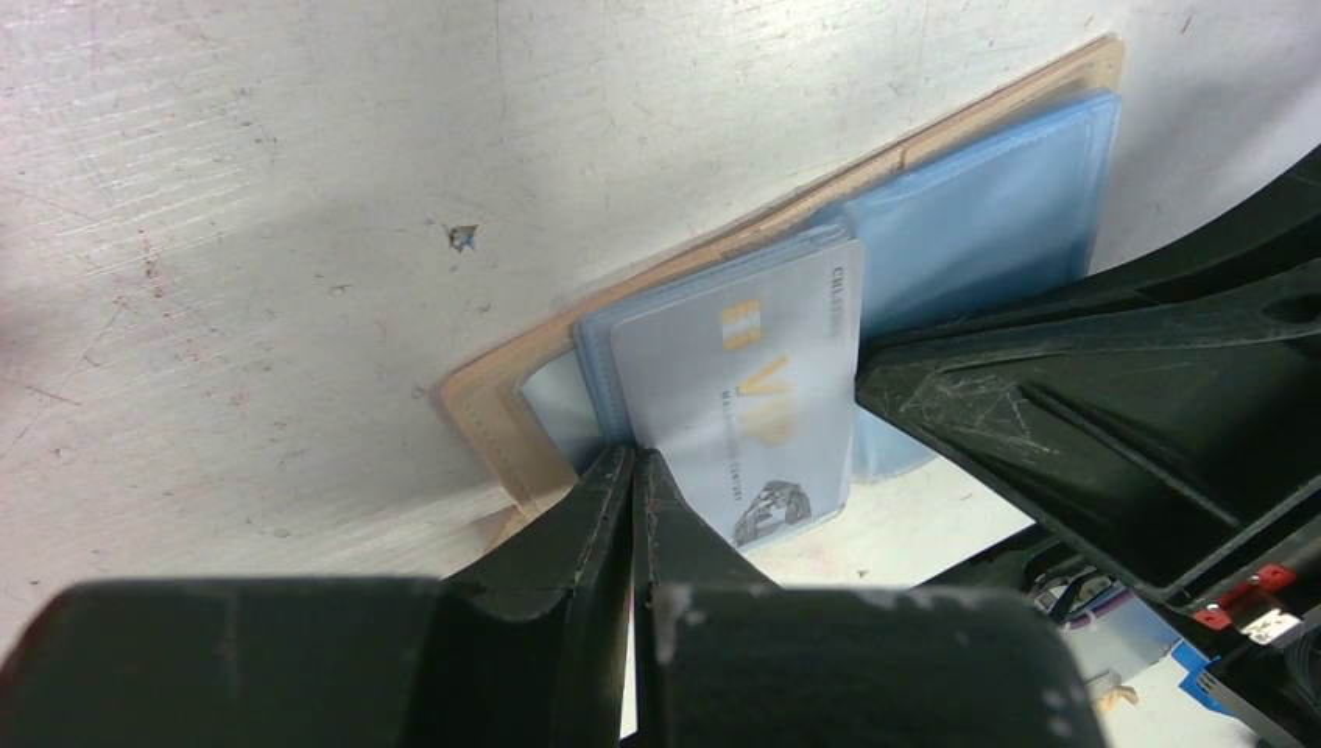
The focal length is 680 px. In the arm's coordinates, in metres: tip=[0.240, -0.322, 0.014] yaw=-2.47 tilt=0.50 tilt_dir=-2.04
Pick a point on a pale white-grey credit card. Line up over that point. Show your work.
Pale white-grey credit card: pixel (736, 359)
Going straight down, the gripper lands at: (622, 441)
Gap right in the picture ≈ 0.023 m
Gap up in the picture ≈ 0.021 m
Picture right, in the arm's axes = (cos(yaw), sin(yaw)) = (cos(-2.47), sin(-2.47)) = (-0.783, -0.622)
Picture up, in the arm's axes = (-sin(yaw), cos(yaw)) = (0.622, -0.783)
Move = gap right * picture right + gap up * picture up = 0.023 * (-0.783, -0.622) + 0.021 * (0.622, -0.783) = (-0.005, -0.031) m
Target = tip + move = (0.240, -0.322) + (-0.005, -0.031) = (0.235, -0.353) m
Length of the move = sqrt((-0.005)^2 + (-0.031)^2) = 0.031 m
Lined up to begin with (within 0.02 m)? 0.031 >= 0.02, so no
